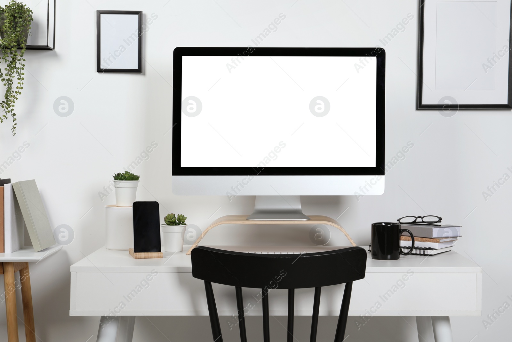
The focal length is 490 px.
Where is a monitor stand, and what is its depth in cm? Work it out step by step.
Position in the image: (278, 208)
Endpoints: (254, 208), (301, 209)
Span in the image = √((301 - 254)² + (209 - 208)²) = 47 px
Actual span ≈ 14.5 cm
Distance = focal length · actual span / span in the image = 490 · 14.5 / 47 = 151.2 cm
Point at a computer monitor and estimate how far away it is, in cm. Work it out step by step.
Position in the image: (278, 125)
Endpoints: (173, 126), (384, 120)
Span in the image = √((384 - 173)² + (126 - 120)²) = 211 px
Actual span ≈ 63.5 cm
Distance = focal length · actual span / span in the image = 490 · 63.5 / 211 = 147.5 cm
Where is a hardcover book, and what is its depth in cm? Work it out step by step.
Position in the image: (34, 214)
Endpoints: (22, 181), (45, 247)
Span in the image = √((45 - 22)² + (247 - 181)²) = 70 px
Actual span ≈ 22.4 cm
Distance = focal length · actual span / span in the image = 490 · 22.4 / 70 = 156.8 cm
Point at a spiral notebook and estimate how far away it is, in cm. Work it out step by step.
Position in the image: (420, 251)
Endpoints: (368, 248), (451, 249)
Span in the image = √((451 - 368)² + (249 - 248)²) = 83 px
Actual span ≈ 24.6 cm
Distance = focal length · actual span / span in the image = 490 · 24.6 / 83 = 145.2 cm
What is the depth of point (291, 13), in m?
1.702
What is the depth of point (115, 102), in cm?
169.8
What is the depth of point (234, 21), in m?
1.699
